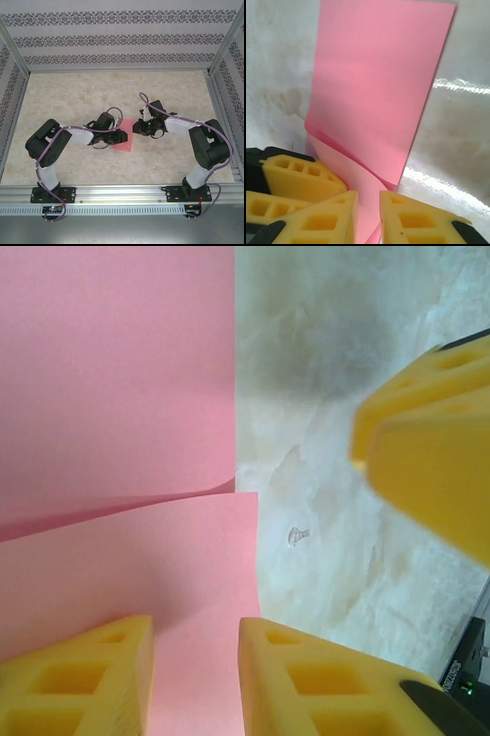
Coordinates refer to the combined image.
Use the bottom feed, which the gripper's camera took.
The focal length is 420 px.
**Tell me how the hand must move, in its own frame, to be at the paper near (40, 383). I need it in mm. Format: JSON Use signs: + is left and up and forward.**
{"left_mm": 28, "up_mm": 55, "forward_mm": 4}

